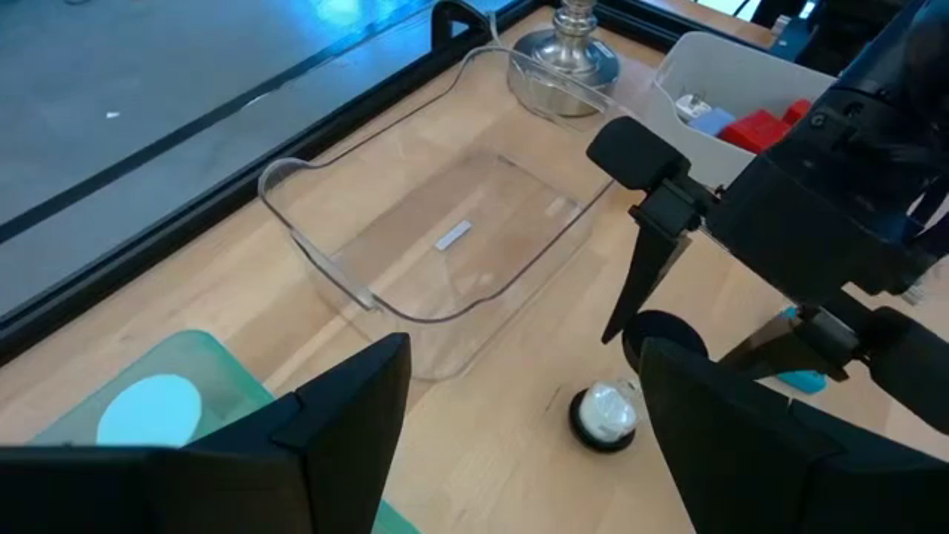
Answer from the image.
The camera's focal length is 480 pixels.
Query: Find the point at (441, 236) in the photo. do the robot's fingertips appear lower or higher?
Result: lower
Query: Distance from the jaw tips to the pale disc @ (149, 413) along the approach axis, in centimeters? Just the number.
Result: 8.9
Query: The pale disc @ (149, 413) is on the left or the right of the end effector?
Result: left
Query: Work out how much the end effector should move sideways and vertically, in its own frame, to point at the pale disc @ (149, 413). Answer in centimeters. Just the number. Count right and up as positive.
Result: (-16.5, -8.3)
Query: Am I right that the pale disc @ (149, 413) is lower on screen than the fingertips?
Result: yes
